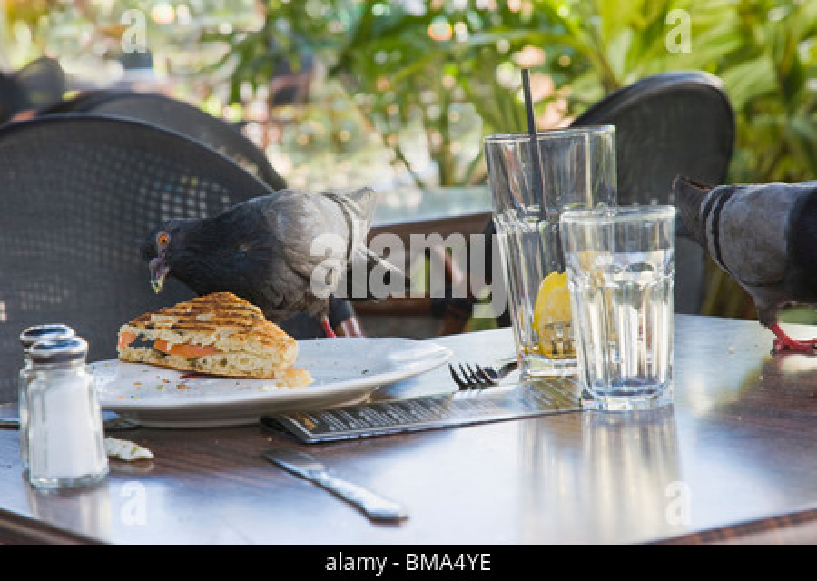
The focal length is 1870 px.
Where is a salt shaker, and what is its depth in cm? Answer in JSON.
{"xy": [64, 418], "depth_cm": 108.0}
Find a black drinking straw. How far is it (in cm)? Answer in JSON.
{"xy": [534, 147], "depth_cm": 130.4}
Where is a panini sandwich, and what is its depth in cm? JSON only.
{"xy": [213, 340], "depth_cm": 127.1}
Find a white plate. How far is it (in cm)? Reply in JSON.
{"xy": [260, 396], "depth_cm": 117.8}
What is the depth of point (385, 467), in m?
1.09
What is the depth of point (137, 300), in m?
1.74
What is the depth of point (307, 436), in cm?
114.7
